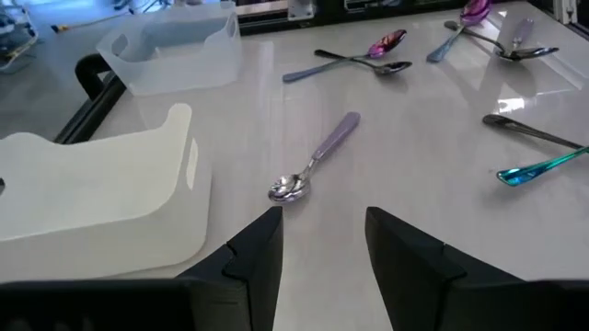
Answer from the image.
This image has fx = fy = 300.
| silver spoon position in the image | (313, 165) |
| deeper of the surface at (487, 131) and the surface at (17, 105) | The surface at (17, 105) |
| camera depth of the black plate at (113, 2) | Not found |
| the surface at (471, 134) to the surface at (221, 165) dist | 28.7 cm |
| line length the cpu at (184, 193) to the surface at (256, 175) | No cpu visible |
